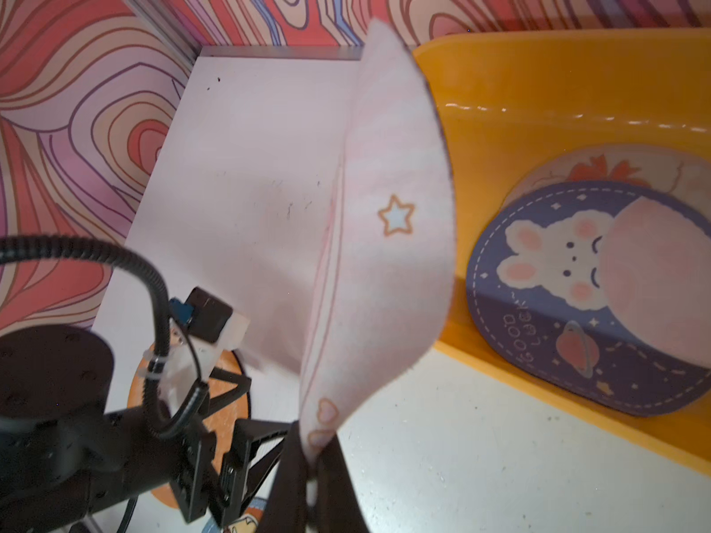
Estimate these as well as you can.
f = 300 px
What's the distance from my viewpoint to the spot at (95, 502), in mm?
179 millimeters

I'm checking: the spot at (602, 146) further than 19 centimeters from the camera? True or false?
true

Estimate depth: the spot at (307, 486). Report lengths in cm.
7.2 centimeters

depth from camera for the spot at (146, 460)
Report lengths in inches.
7.8 inches

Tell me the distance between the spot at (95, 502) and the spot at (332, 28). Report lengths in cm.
52.3 centimeters

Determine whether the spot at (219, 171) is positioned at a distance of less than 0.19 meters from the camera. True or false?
false

